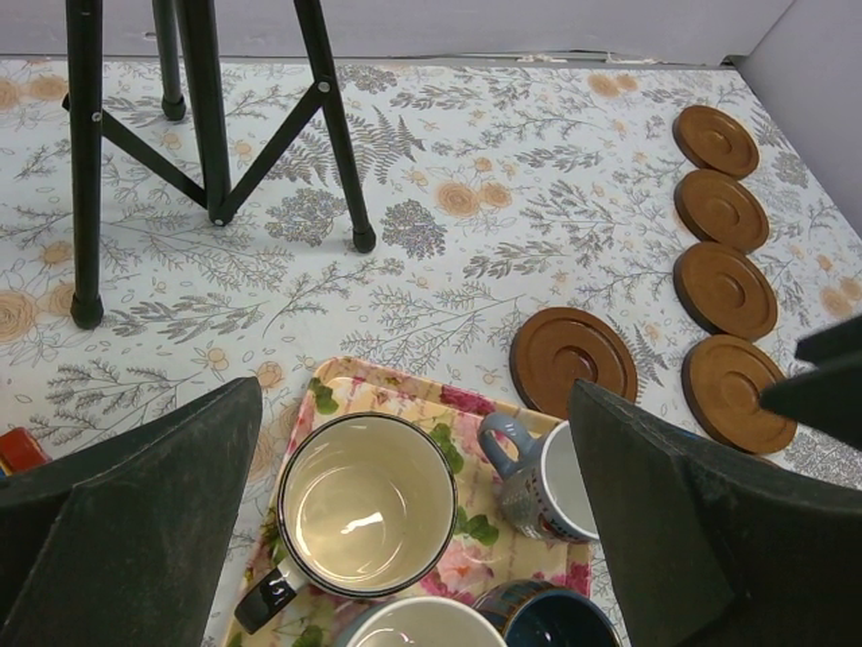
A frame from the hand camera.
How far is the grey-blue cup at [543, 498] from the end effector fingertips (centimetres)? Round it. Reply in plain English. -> Distance from the fingertips to the grey-blue cup at [543, 498]: 17 cm.
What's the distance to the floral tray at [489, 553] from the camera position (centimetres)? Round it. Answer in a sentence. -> The z-distance from the camera to the floral tray is 35 cm.
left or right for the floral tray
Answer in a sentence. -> Aligning the TCP with the floral tray requires a shift to the right.
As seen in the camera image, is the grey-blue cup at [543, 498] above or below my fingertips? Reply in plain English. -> The grey-blue cup at [543, 498] appears below the fingertips in the camera image.
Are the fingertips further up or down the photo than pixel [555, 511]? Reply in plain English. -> In the photo, the fingertips appear further up.
